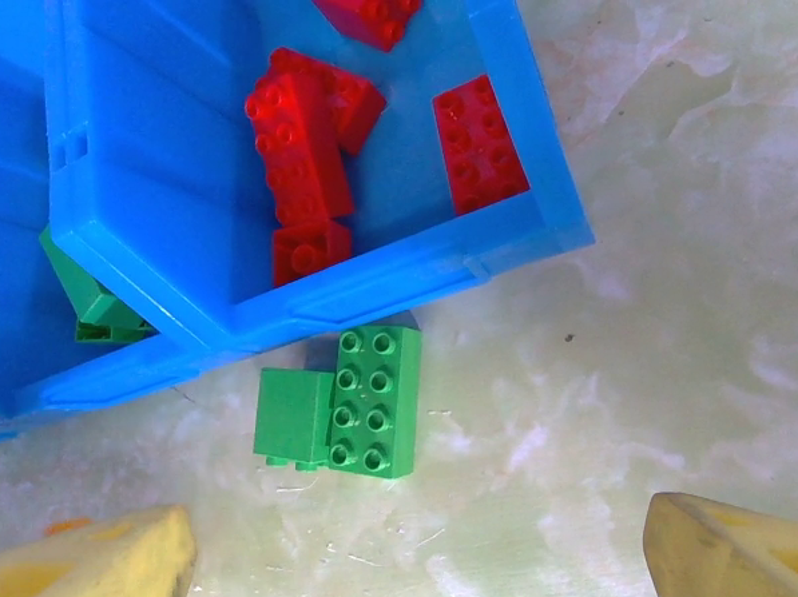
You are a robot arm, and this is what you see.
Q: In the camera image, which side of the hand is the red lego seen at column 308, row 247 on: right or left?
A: left
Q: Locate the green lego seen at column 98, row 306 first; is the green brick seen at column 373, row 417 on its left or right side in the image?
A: right
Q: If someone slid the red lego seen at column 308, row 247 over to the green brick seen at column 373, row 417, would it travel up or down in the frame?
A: down
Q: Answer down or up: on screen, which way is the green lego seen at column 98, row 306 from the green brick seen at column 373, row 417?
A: up
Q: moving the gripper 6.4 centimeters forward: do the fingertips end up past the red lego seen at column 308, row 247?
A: nope
